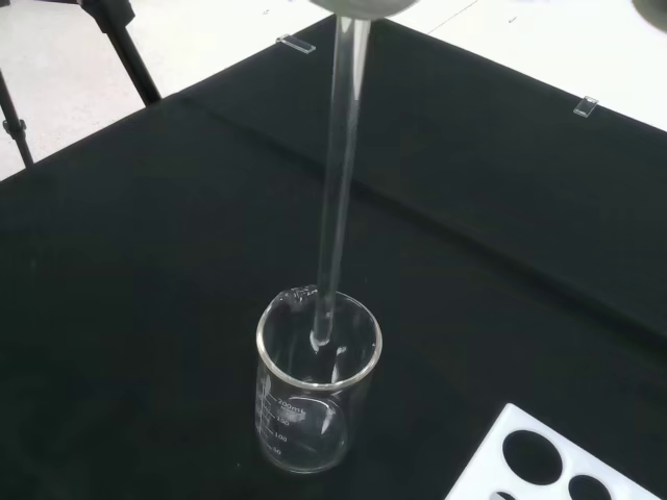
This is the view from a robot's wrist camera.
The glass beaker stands 3.9 inches high.
